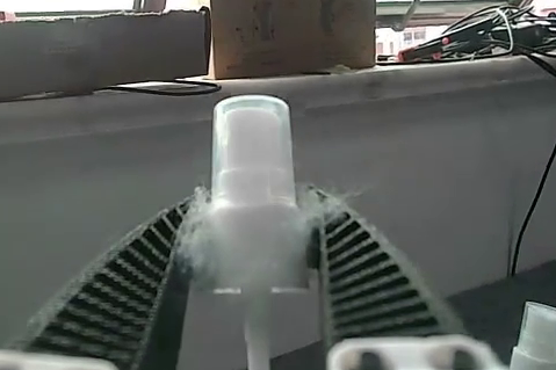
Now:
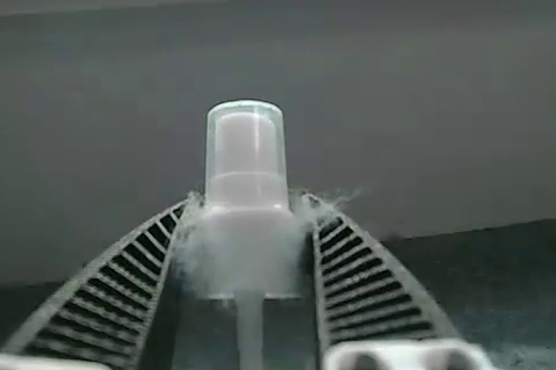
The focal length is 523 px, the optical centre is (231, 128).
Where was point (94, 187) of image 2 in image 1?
out of view
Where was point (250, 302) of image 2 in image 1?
moved
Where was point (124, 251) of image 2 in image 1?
on the gripper
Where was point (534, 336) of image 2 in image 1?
out of view
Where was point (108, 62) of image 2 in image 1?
out of view
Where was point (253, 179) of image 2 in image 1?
moved
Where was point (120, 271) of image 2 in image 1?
on the gripper
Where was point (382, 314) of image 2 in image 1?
on the gripper
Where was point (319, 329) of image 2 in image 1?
on the gripper
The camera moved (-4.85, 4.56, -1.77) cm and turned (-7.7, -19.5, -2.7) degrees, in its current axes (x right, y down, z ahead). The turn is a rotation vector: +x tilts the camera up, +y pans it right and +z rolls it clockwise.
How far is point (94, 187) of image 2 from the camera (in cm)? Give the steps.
In image 1: out of view, so can't triangulate
Depth ≈ 44.5 cm
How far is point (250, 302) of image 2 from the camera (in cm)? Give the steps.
In image 1: it moved, so can't triangulate
Depth ≈ 11.4 cm
